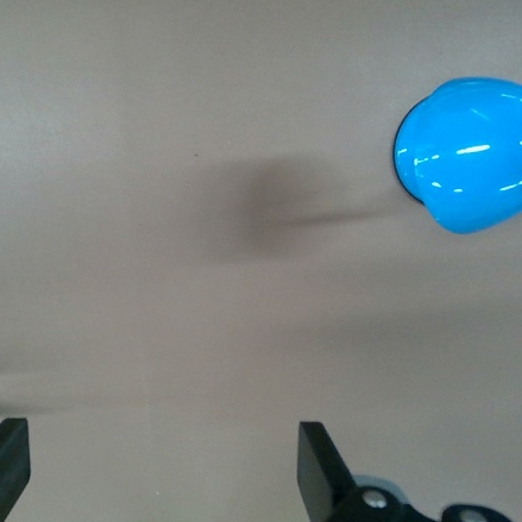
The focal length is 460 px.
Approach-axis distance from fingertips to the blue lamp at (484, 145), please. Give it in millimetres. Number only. 171
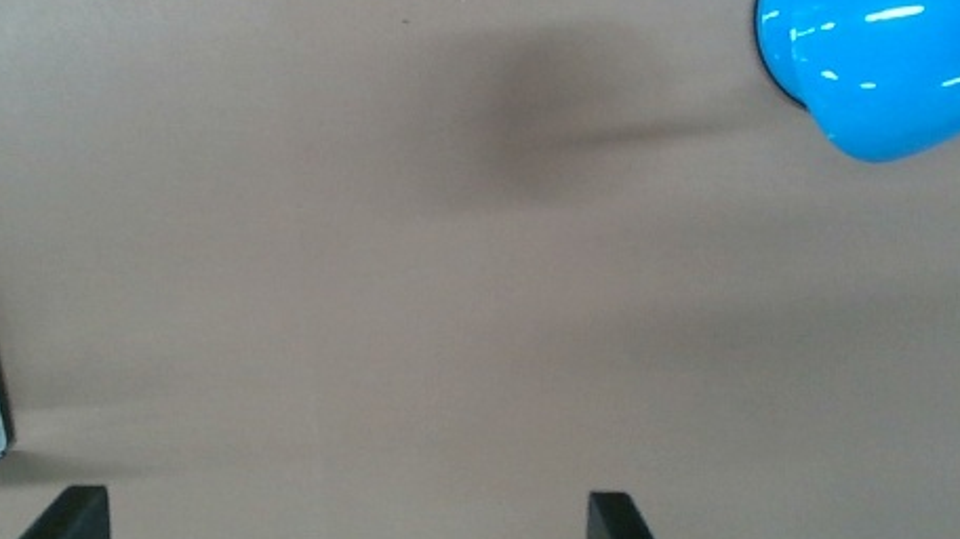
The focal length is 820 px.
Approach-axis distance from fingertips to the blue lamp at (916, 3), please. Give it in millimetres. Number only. 172
